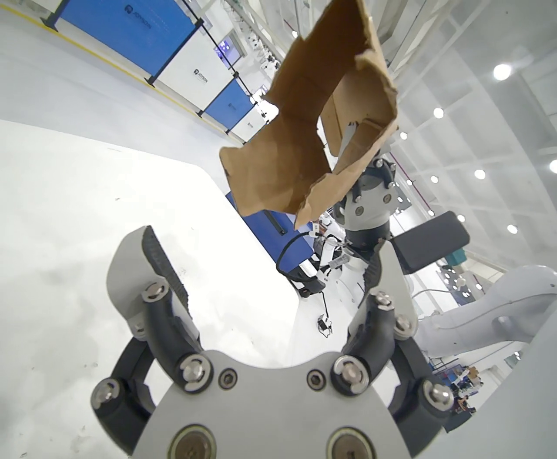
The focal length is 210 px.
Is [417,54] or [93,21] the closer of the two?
[93,21]

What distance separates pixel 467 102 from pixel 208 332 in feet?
16.02

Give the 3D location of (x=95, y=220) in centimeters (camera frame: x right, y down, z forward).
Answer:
(-25.6, -2.1, 29.2)

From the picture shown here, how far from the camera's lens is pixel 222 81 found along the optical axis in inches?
147.98

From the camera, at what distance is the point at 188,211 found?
0.51 m

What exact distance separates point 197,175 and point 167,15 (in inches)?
122.12

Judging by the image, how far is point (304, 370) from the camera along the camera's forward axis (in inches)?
2.40

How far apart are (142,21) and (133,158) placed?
10.199 ft

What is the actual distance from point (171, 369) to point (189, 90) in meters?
4.48

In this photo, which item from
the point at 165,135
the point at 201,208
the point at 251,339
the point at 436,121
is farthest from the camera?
the point at 436,121

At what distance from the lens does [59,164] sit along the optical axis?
0.29 meters

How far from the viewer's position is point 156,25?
2325 millimetres

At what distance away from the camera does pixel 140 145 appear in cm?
179.5

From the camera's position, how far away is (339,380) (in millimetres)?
56

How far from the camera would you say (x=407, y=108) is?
14.394 ft

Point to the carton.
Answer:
(304, 143)

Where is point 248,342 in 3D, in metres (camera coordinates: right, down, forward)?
(-0.044, 0.207, 0.398)

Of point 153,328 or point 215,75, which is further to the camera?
point 215,75
